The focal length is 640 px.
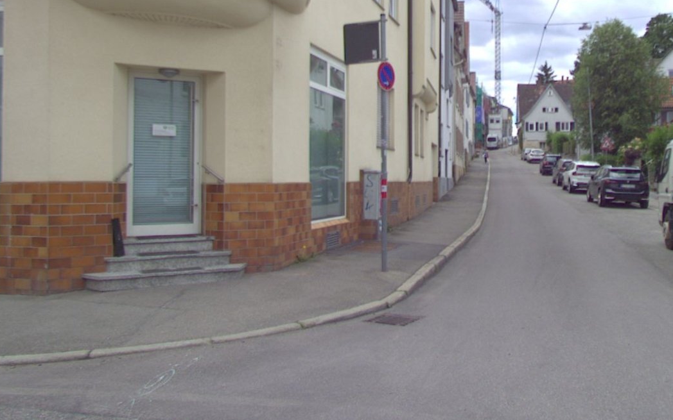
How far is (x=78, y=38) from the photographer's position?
26.5ft

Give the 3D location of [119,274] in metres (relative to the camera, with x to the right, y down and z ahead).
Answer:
(-2.60, 0.74, 8.30)

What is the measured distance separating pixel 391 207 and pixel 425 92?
495 centimetres

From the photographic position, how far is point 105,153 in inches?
324

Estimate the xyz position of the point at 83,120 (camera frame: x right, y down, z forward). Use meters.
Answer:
(-3.00, -1.06, 8.11)

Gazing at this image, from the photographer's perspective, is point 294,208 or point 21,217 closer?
point 21,217

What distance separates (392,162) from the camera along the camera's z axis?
50.6ft

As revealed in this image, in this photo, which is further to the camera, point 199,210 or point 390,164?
point 390,164

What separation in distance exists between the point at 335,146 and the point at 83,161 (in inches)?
202

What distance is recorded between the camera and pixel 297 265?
9794 mm

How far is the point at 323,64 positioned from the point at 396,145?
5.09 m

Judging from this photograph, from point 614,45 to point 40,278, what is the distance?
4539 centimetres

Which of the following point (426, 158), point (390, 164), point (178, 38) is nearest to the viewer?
point (178, 38)

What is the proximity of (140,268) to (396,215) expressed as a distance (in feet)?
27.3

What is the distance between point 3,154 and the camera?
823cm

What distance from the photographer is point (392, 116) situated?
15.4 metres

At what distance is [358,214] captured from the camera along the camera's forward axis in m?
12.8

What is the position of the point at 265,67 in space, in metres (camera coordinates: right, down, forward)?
(-0.96, -1.92, 8.92)

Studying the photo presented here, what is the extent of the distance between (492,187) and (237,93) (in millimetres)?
32196

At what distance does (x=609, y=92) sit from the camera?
1708 inches

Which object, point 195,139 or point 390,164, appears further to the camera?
point 390,164

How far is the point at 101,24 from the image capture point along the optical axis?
8138 millimetres

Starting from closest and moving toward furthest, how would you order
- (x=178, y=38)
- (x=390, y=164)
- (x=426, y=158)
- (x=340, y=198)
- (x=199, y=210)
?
(x=178, y=38) < (x=199, y=210) < (x=340, y=198) < (x=390, y=164) < (x=426, y=158)
